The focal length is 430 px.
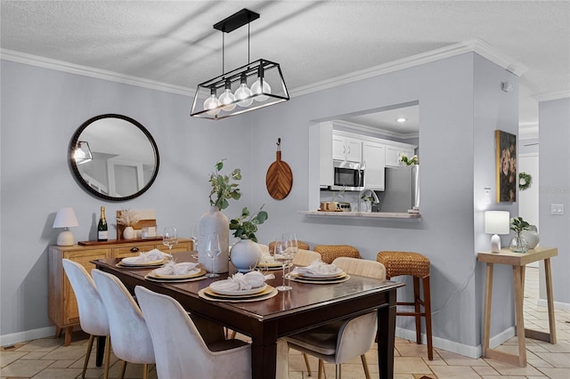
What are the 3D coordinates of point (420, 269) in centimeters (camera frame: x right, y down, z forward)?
(106, 62, 337)

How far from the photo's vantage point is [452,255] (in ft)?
11.3

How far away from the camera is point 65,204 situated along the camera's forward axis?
3.85m

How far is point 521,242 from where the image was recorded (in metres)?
3.41

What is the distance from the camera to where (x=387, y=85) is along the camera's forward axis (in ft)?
12.8

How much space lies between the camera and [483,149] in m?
3.46

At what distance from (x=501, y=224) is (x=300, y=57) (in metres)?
2.11

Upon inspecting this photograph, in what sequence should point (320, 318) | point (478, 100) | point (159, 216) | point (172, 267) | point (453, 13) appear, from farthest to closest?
point (159, 216), point (478, 100), point (453, 13), point (172, 267), point (320, 318)

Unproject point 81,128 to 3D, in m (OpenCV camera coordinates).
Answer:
(-1.85, -0.55, 3.92)

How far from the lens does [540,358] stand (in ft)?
10.9

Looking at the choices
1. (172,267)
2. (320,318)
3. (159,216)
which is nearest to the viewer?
(320,318)

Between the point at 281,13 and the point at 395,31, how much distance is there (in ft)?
2.87

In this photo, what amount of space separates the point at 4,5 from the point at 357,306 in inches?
110

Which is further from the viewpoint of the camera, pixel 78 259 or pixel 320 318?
pixel 78 259

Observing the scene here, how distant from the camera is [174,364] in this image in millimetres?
1779

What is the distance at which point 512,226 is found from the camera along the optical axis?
362 centimetres

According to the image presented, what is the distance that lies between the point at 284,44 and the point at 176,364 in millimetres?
2490

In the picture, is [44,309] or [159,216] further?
[159,216]

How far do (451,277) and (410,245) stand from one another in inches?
16.7

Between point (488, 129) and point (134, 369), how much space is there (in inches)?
130

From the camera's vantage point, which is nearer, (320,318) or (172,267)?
(320,318)

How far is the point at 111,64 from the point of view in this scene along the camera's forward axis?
3.86m

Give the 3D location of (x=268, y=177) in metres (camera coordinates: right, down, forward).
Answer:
(-0.19, -0.14, 4.99)
